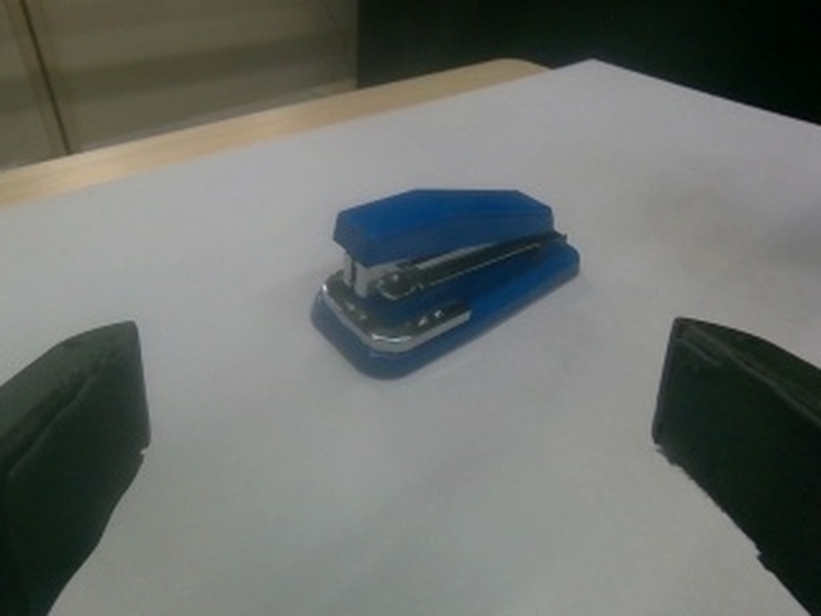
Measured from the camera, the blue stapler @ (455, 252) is 10 in away.
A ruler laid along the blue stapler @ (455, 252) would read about 5 in.
